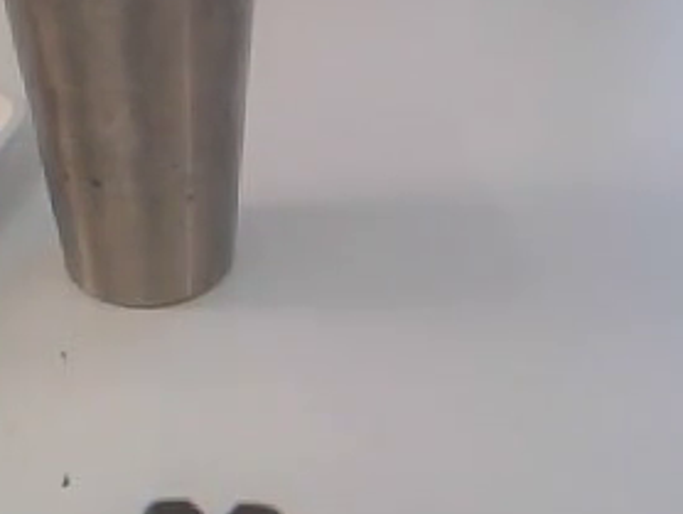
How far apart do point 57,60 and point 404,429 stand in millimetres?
149

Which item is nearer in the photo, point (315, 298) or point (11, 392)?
point (11, 392)

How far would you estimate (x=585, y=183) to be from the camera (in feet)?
1.610

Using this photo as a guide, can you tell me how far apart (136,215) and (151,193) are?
0.033ft

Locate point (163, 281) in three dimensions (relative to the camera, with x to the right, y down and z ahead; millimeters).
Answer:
(-59, 8, 402)

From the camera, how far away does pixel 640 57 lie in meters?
0.587

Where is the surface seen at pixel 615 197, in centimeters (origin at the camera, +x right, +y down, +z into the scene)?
(10.3, -2.2, 48.1)

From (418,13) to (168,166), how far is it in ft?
0.949

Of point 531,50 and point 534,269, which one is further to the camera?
point 531,50

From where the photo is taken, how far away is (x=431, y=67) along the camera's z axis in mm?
575

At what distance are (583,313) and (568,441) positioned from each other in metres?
0.066

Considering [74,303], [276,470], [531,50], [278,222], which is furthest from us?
[531,50]

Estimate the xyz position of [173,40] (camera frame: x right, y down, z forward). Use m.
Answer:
(-0.047, -0.061, 0.340)

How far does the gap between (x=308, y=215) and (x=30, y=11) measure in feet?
0.513

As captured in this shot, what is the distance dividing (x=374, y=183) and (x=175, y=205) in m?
0.124

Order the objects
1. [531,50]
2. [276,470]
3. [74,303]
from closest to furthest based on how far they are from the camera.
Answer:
[276,470] → [74,303] → [531,50]

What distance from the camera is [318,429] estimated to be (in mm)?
363

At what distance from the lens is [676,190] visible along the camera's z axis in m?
0.487

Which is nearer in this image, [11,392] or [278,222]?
[11,392]

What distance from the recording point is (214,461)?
13.75 inches

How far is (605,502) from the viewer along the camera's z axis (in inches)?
13.52

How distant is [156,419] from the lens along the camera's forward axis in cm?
36.3

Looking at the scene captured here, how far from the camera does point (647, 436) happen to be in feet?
1.205
